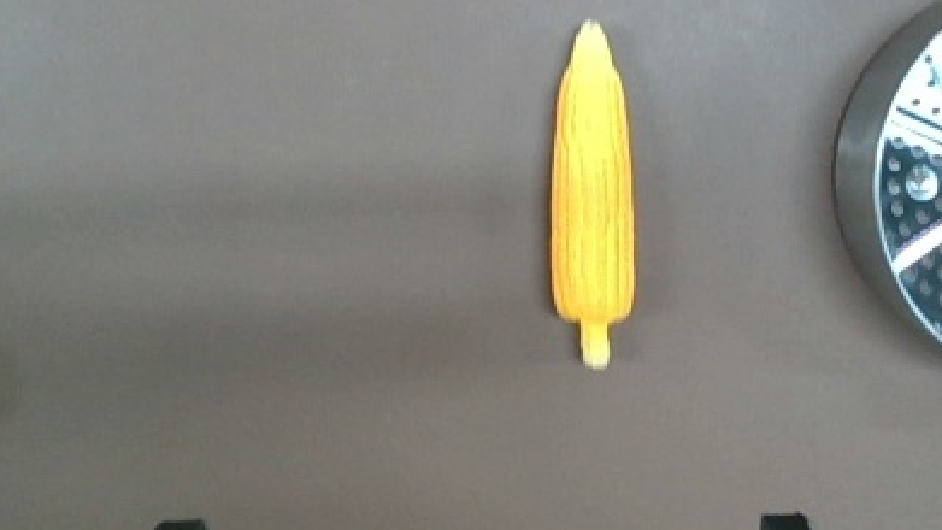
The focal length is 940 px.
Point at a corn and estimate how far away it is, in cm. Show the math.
Location: (589, 181)
Edge pixels: (593, 22), (593, 367)
Apparent size = 367 - 22 = 345 px
Actual size: about 20.8 cm
Distance = focal length * actual size / apparent size = 940 * 20.8 / 345 = 56.7 cm
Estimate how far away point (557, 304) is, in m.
0.565
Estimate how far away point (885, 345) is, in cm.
59.1
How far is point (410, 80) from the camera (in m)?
0.580
